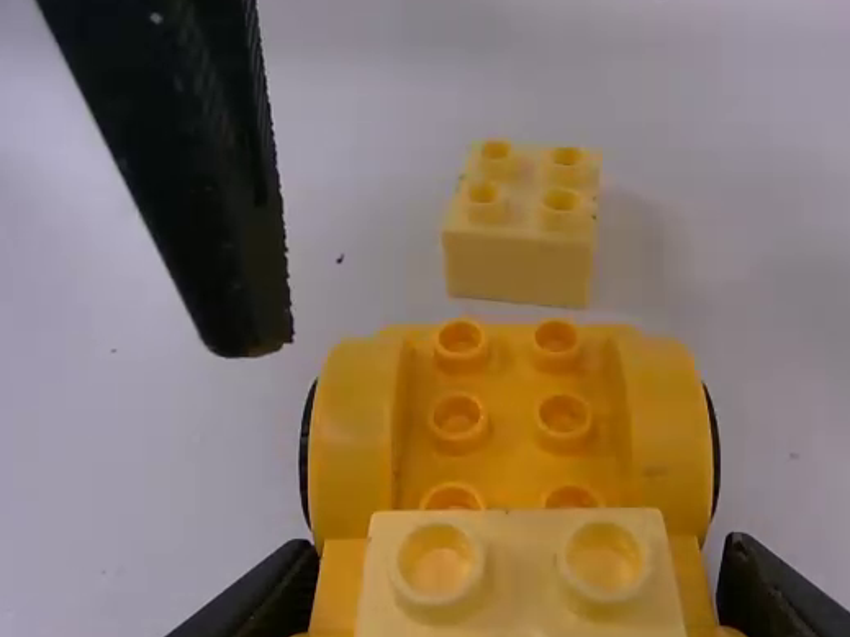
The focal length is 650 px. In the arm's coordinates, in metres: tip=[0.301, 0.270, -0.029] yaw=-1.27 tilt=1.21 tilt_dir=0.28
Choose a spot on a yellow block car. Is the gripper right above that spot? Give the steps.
Yellow block car: at (511, 438)
Going straight down, the gripper lands at: (517, 573)
Gap right in the picture ≈ -0.002 m
Gap up in the picture ≈ 0.015 m
Picture right, in the arm's axes = (cos(yaw), sin(yaw)) = (cos(-1.27), sin(-1.27)) = (0.296, -0.955)
Picture up, in the arm's axes = (-sin(yaw), cos(yaw)) = (0.955, 0.296)
Move = gap right × picture right + gap up × picture up = -0.002 × (0.296, -0.955) + 0.015 × (0.955, 0.296) = (0.014, 0.006) m
New position = tip + move = (0.301, 0.270) + (0.014, 0.006) = (0.315, 0.276) m
Distance to move = √(0.014² + 0.006²) = 0.015 m
Lined up (within 0.02 m)? 0.015 < 0.02, so yes
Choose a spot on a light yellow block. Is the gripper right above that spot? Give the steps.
Light yellow block: at (519, 259)
Going straight down, the gripper lands at: (517, 573)
Gap right in the picture ≈ 0.001 m
Gap up in the picture ≈ 0.068 m
Picture right, in the arm's axes = (cos(yaw), sin(yaw)) = (cos(-1.27), sin(-1.27)) = (0.296, -0.955)
Picture up, in the arm's axes = (-sin(yaw), cos(yaw)) = (0.955, 0.296)
Move = gap right × picture right + gap up × picture up = 0.001 × (0.296, -0.955) + 0.068 × (0.955, 0.296) = (0.065, 0.019) m
New position = tip + move = (0.301, 0.270) + (0.065, 0.019) = (0.366, 0.289) m
Distance to move = √(0.065² + 0.019²) = 0.068 m
Lined up (within 0.02 m)? 0.068 ≥ 0.02, so no
